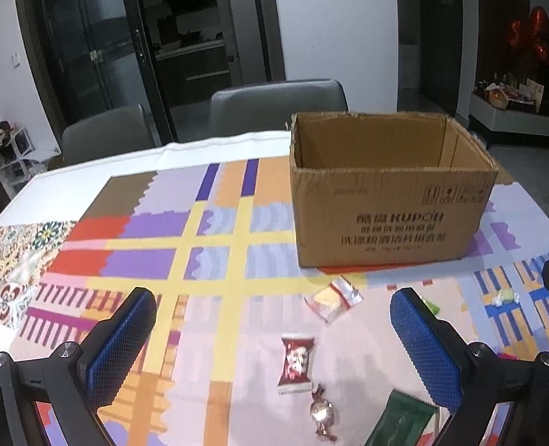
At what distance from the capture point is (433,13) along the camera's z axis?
2137mm

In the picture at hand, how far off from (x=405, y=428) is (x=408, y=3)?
12.646 ft

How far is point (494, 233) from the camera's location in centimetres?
35.6

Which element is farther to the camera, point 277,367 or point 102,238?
point 102,238

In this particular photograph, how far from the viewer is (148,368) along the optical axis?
0.28 m

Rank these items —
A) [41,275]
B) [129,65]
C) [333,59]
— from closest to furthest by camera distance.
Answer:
[41,275] → [333,59] → [129,65]

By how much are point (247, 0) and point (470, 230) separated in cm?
144.7

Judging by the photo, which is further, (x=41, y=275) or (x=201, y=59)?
(x=201, y=59)

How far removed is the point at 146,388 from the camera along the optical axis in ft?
0.85

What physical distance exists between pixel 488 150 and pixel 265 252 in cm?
239.2

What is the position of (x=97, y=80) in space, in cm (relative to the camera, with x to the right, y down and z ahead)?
(-109.2, -86.3, 134.0)

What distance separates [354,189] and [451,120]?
21.5 cm

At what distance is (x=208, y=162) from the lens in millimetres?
625

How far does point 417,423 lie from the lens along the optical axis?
0.20 m

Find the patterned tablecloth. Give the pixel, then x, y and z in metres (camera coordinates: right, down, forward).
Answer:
(207,246), at (-0.101, 0.036, 0.422)

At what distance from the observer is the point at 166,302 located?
0.35m

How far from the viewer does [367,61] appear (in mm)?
1207

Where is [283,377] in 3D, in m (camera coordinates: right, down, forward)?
(0.009, 0.152, 0.252)
